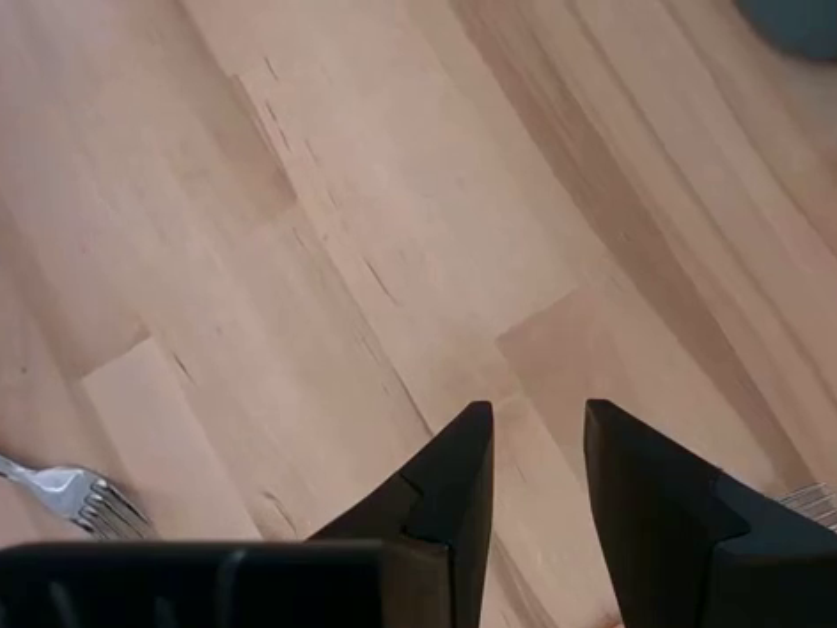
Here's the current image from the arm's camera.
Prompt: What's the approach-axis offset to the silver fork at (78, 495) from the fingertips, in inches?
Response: 4.8 in along the approach axis.

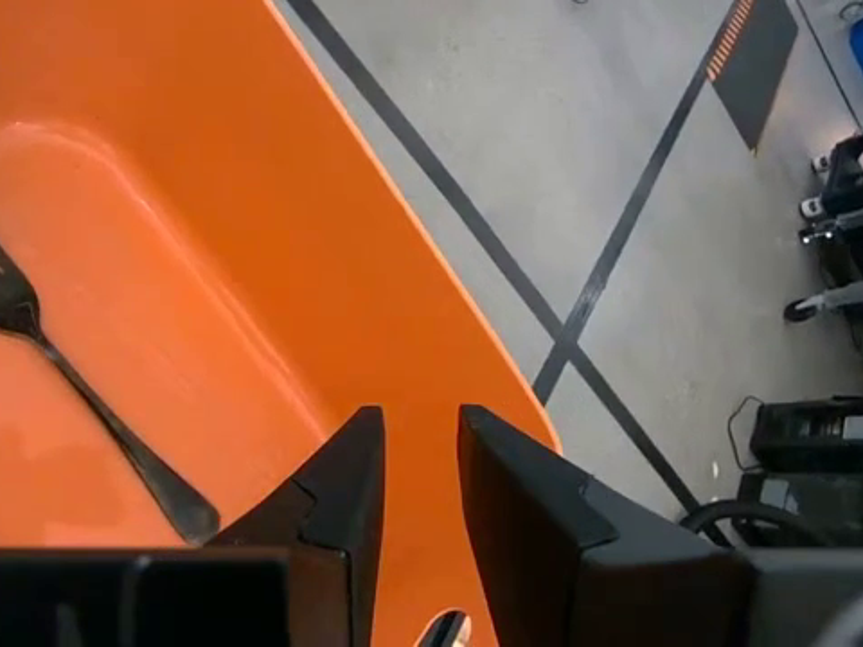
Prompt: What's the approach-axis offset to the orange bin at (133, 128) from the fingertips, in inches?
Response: 6.4 in along the approach axis.

